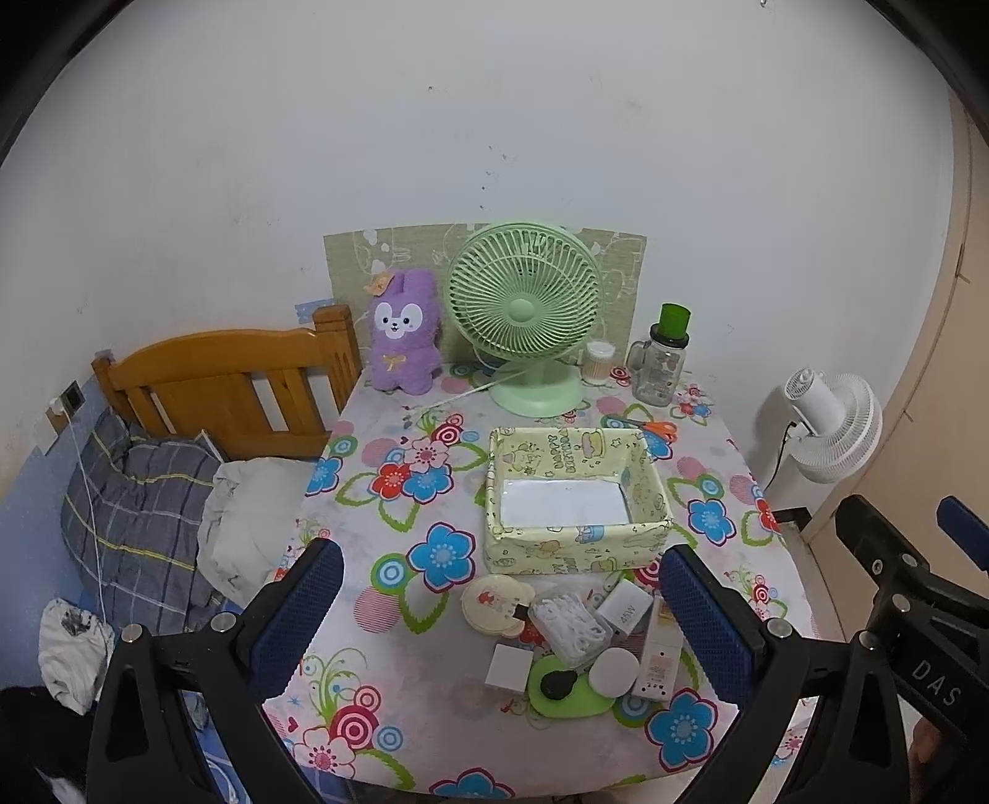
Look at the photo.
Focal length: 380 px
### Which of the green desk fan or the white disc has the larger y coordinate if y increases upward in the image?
The green desk fan

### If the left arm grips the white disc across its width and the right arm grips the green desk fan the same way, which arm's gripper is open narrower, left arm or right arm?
Left arm

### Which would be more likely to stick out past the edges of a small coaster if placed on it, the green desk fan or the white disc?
The green desk fan

